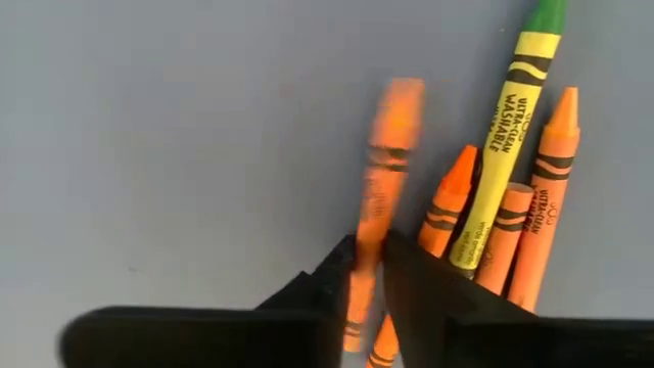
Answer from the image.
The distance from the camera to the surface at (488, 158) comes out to nine centimetres.
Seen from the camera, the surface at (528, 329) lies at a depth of four centimetres.
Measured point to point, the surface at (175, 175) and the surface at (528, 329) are nine centimetres apart.
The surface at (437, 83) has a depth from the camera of eight centimetres.
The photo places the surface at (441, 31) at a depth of eight centimetres.
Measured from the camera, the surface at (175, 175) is ten centimetres away.
